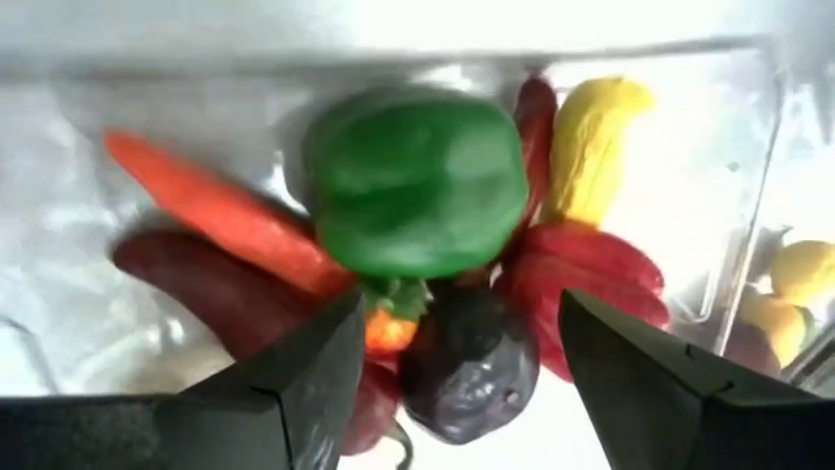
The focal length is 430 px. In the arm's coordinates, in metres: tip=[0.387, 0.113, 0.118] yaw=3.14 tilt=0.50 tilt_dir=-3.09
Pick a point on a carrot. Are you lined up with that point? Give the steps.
Carrot: at (208, 208)
Going straight down, the gripper lands at: (378, 246)
Gap right in the picture ≈ -0.052 m
Gap up in the picture ≈ 0.011 m
Picture right, in the arm's axes = (cos(yaw), sin(yaw)) = (cos(3.14), sin(3.14)) = (-1.000, 0.002)
Picture up, in the arm's axes = (-sin(yaw), cos(yaw)) = (-0.002, -1.000)
Move = gap right × picture right + gap up × picture up = -0.052 × (-1.000, 0.002) + 0.011 × (-0.002, -1.000) = (0.052, -0.011) m
Goal = tip + move = (0.387, 0.113) + (0.052, -0.011) = (0.439, 0.102) m
Distance to move = √(0.052² + (-0.011)²) = 0.053 m
Lined up (within 0.02 m)? 0.053 ≥ 0.02, so no
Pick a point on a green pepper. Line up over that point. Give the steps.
Green pepper: at (418, 183)
Going straight down, the gripper lands at: (378, 246)
Gap right in the picture ≈ 0.017 m
Gap up in the picture ≈ 0.021 m
Picture right, in the arm's axes = (cos(yaw), sin(yaw)) = (cos(3.14), sin(3.14)) = (-1.000, 0.002)
Picture up, in the arm's axes = (-sin(yaw), cos(yaw)) = (-0.002, -1.000)
Move = gap right × picture right + gap up × picture up = 0.017 × (-1.000, 0.002) + 0.021 × (-0.002, -1.000) = (-0.017, -0.021) m
Goal = tip + move = (0.387, 0.113) + (-0.017, -0.021) = (0.370, 0.092) m
Distance to move = √((-0.017)² + (-0.021)²) = 0.027 m
Already lined up (within 0.02 m)? 0.027 ≥ 0.02, so no
